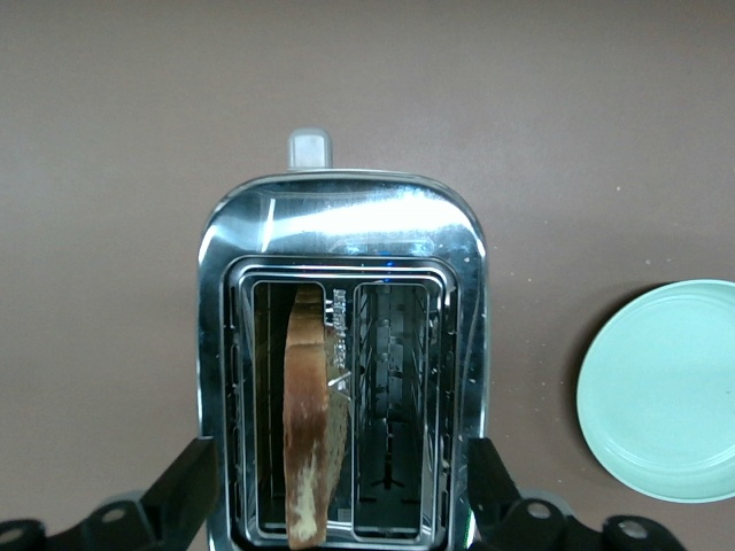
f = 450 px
How distant is point (605, 423) from point (254, 460) in cm?
roughly 32.2 centimetres
farther from camera: point (605, 423) or point (426, 435)?
point (605, 423)
Point (426, 435) to point (611, 39), how far in cm?
roughly 36.4 centimetres
Find the distance between point (221, 247) and the camera. Report lengths in cm.
roughly 22.1 centimetres
